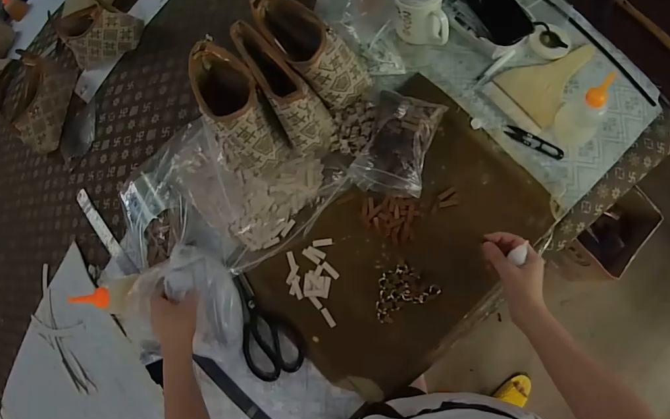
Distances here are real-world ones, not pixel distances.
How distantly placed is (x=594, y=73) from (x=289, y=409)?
0.797m

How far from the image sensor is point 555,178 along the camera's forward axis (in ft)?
1.899

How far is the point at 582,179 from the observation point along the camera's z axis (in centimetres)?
57.4

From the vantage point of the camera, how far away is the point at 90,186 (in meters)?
0.776

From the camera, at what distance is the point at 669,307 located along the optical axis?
1125 mm

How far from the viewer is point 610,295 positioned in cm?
115.9

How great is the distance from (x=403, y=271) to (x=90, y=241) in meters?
0.674

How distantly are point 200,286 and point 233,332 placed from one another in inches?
3.49

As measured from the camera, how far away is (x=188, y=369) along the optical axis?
18.86 inches

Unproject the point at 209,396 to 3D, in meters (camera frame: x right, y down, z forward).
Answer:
(-0.237, 0.310, 0.639)

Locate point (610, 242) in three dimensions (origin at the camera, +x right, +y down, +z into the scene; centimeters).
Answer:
(83.2, 7.7, 103.0)

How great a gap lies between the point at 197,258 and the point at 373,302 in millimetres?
293

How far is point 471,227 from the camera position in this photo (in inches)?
23.03

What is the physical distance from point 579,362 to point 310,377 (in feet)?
1.327

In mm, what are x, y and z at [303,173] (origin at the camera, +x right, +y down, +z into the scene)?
(-51, -59, 656)

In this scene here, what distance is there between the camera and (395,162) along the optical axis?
1.991 feet

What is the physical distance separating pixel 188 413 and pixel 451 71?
654 mm

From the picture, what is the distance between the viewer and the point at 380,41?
0.671 metres
